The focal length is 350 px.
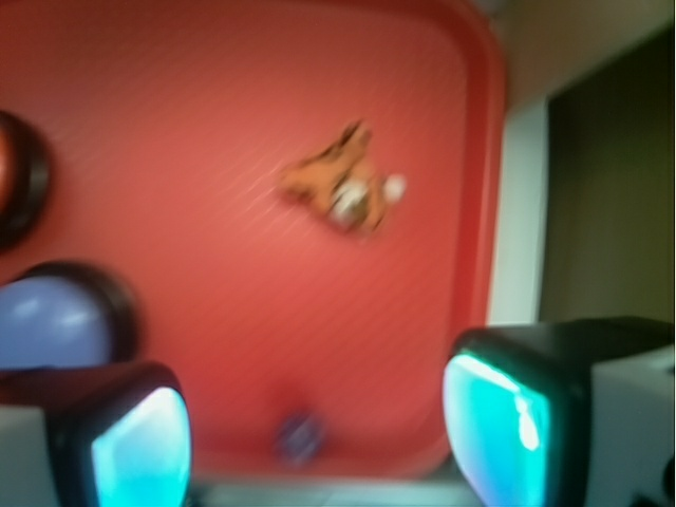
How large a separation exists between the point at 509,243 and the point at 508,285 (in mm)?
30

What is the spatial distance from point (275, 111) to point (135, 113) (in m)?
0.087

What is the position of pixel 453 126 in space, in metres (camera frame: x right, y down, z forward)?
(0.090, -0.090, 0.232)

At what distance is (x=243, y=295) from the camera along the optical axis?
214mm

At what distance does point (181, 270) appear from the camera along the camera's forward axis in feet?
0.690

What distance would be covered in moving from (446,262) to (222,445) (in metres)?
0.179

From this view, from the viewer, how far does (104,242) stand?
0.674 feet

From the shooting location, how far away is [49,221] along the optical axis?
20.2cm

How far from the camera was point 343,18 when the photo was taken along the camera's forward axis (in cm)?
22.6

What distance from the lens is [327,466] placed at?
0.658 ft

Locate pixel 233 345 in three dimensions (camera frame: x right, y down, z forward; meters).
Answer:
(-0.053, 0.053, 0.212)

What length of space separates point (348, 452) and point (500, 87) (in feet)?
0.837

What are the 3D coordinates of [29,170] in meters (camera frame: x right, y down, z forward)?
(-0.167, -0.050, 0.185)

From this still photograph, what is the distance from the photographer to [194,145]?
0.214 metres

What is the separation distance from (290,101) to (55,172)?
0.153 m

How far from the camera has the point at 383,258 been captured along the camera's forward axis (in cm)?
22.5

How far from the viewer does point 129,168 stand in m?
0.209

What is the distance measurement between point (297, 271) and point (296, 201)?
45 millimetres
